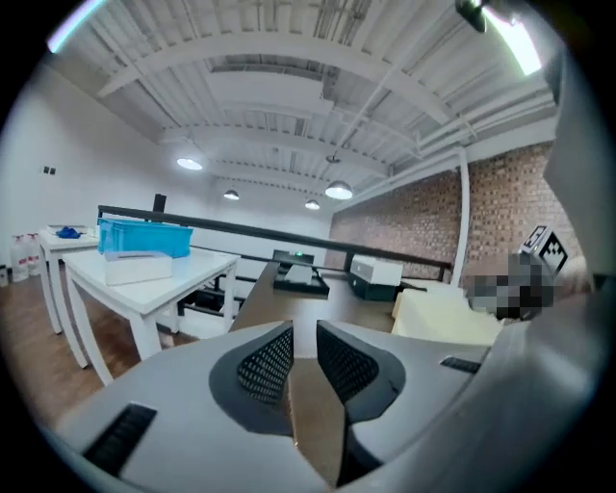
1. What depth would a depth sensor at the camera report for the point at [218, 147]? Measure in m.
2.84
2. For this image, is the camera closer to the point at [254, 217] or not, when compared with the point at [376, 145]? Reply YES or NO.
NO
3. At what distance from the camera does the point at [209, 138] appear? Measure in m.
2.19
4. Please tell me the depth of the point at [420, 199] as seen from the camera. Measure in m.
2.09
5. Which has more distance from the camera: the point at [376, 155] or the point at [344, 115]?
point at [376, 155]
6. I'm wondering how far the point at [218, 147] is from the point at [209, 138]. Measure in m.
0.72
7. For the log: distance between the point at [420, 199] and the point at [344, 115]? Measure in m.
1.83
